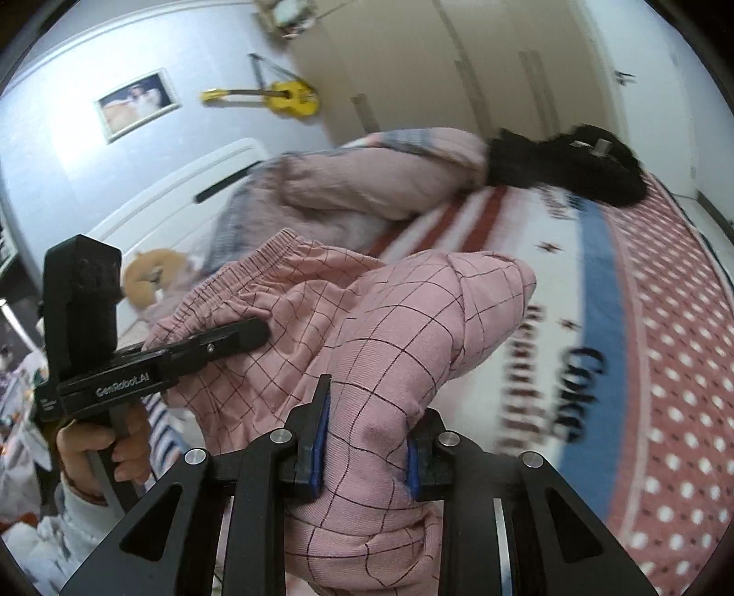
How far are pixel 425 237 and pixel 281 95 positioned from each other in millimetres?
1812

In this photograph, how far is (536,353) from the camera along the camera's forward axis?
0.330 meters

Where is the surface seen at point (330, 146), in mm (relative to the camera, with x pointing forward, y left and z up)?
(2136, 263, 1436)

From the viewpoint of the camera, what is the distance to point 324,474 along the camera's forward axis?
0.078 meters

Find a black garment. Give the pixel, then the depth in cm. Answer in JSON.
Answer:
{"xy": [574, 161], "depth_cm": 53.7}

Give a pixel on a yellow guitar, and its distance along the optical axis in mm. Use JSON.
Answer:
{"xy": [284, 99], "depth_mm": 1612}

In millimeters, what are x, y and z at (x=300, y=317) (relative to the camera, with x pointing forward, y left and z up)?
(185, 40, -3)

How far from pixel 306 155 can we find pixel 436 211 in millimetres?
445

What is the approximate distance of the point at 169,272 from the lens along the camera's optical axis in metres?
1.086

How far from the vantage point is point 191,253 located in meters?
0.825

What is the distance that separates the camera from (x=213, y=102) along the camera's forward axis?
1273 mm

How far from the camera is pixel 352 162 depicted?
720 mm

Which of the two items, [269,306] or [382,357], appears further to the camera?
[269,306]

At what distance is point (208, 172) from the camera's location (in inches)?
50.76

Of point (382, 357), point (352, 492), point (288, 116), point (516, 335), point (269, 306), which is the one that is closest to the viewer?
point (352, 492)

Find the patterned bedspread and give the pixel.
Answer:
(642, 367)

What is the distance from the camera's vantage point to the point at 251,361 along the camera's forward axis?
0.578 ft

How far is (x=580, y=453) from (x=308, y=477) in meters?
0.300

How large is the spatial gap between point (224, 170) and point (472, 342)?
5.659 feet

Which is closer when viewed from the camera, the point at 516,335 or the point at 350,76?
the point at 516,335

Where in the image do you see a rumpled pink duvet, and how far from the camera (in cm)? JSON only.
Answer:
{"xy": [367, 184], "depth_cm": 72.8}
